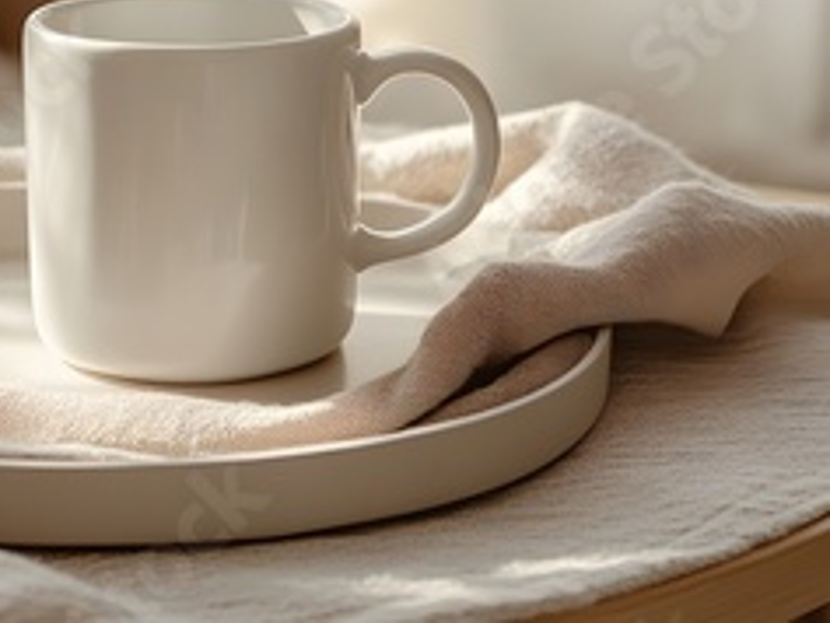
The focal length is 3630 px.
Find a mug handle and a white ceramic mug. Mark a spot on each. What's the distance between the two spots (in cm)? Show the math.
Mug handle: at (481, 152), depth ≈ 93.4 cm
White ceramic mug: at (211, 180), depth ≈ 89.2 cm
Offset in the image plane ≈ 7.3 cm
Depth offset = 93.4 − 89.2 = 4.2 cm
Total distance = √(offset in the image plane² + depth offset²) = √(7.3² + 4.2²) = 8.4 cm
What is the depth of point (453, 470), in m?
0.829
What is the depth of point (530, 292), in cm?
87.6
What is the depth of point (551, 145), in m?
1.035
